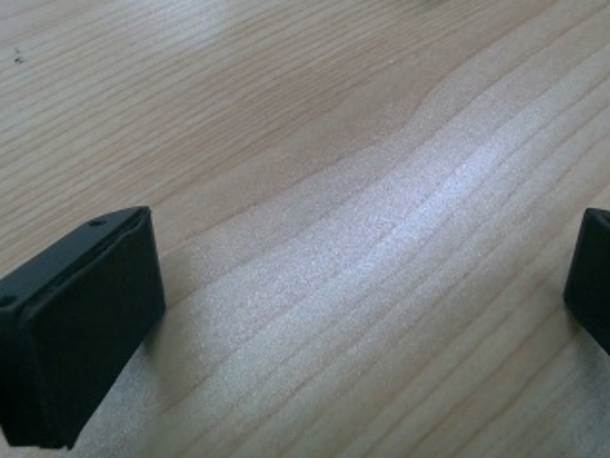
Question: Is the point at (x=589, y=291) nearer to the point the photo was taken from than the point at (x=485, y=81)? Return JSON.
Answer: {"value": true}

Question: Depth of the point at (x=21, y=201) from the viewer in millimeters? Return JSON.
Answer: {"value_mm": 112}

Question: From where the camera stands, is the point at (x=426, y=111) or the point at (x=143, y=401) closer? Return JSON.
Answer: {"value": "point at (x=143, y=401)"}

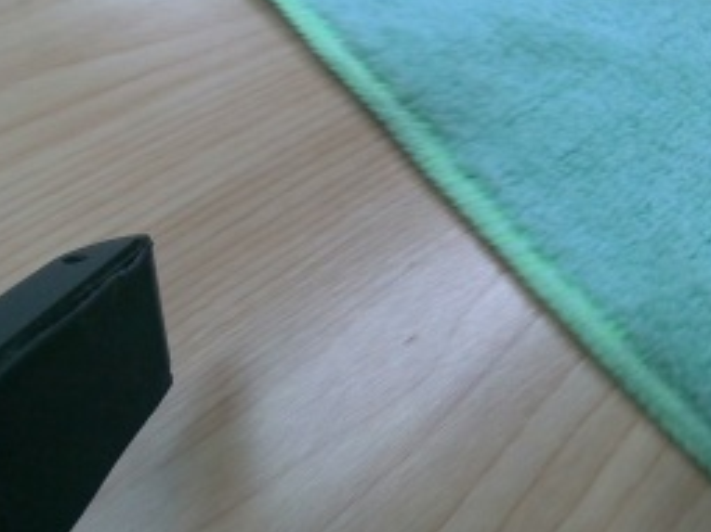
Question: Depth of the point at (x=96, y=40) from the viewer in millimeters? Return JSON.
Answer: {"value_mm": 156}

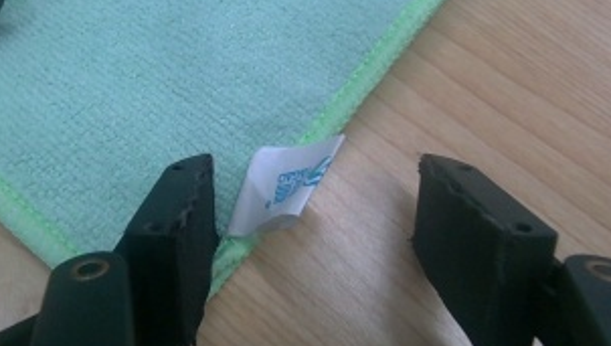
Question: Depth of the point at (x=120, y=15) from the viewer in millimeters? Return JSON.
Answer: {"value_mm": 121}

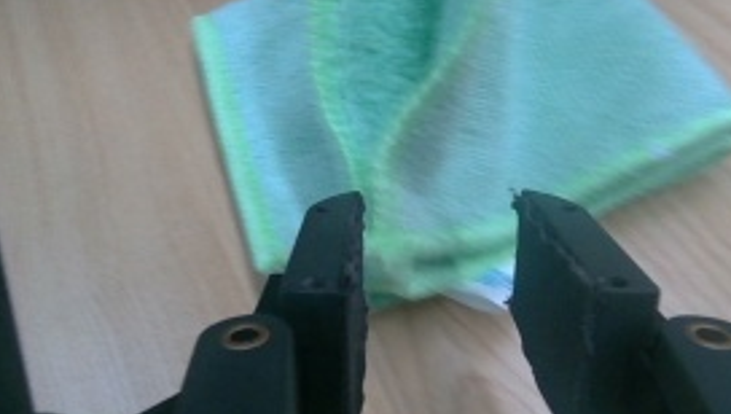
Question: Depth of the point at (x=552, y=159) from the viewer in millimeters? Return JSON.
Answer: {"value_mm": 148}

